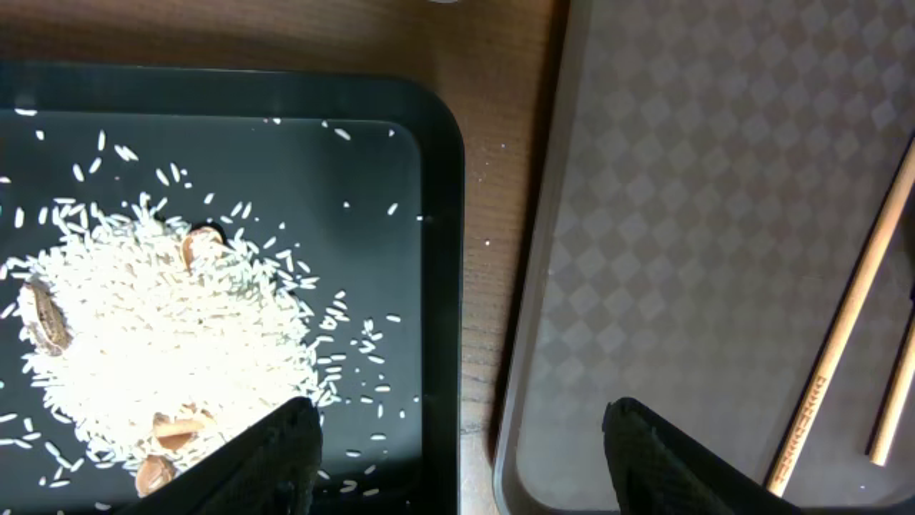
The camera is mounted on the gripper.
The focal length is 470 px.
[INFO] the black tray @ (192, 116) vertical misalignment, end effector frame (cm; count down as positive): -4.4
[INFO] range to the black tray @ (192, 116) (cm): 16.9
